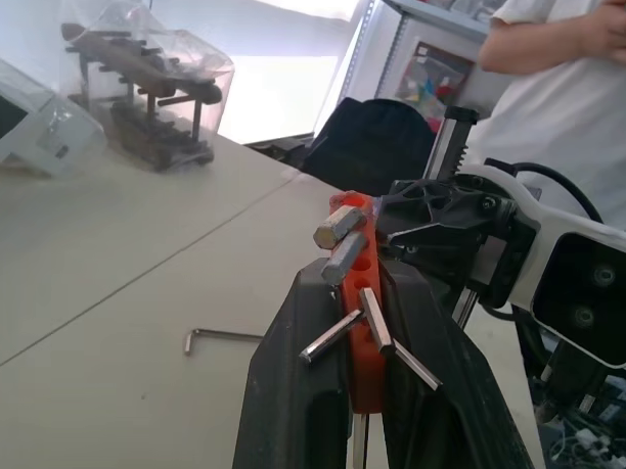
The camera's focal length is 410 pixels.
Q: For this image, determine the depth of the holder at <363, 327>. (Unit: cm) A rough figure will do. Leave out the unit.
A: 7
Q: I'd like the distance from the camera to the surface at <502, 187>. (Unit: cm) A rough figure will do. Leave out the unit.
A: 17
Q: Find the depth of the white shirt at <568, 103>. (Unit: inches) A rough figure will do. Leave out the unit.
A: 28
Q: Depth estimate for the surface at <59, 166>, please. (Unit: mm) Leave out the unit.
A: 442
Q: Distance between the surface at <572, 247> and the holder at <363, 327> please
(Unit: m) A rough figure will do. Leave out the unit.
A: 0.12
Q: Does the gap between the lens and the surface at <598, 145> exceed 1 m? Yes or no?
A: no
